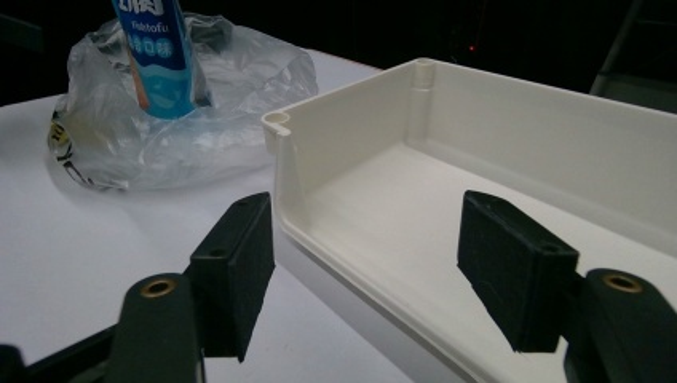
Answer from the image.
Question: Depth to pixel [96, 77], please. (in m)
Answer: 0.306 m

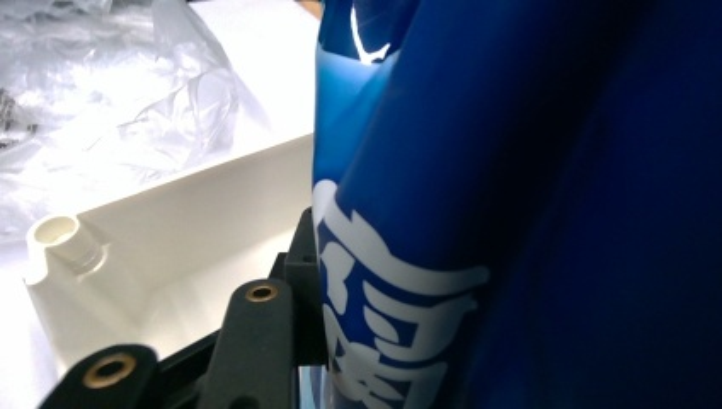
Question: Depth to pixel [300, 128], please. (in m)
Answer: 0.355 m

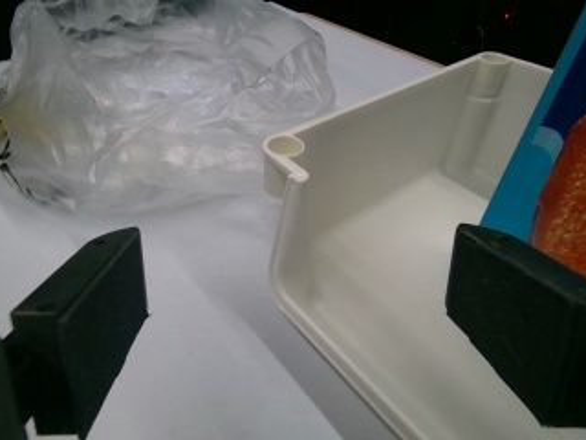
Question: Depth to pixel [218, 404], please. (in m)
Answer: 0.169 m

